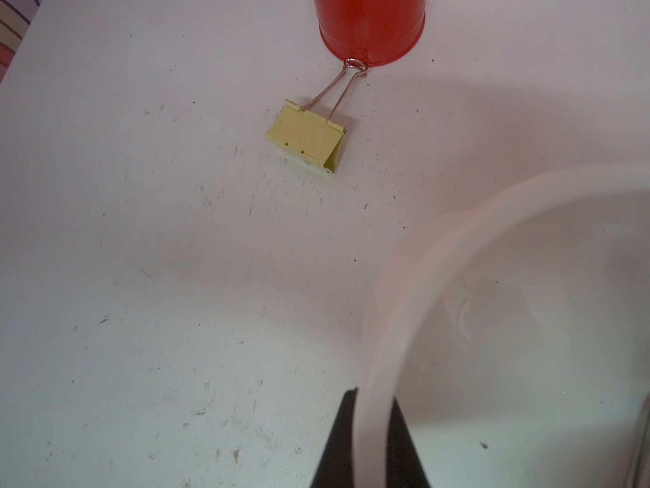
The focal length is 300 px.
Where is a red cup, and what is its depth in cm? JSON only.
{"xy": [369, 6], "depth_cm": 21.0}
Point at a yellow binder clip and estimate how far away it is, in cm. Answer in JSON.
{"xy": [306, 133], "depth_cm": 21.4}
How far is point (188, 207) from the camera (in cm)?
23.4
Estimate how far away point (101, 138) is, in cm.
25.7
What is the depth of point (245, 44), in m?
0.27
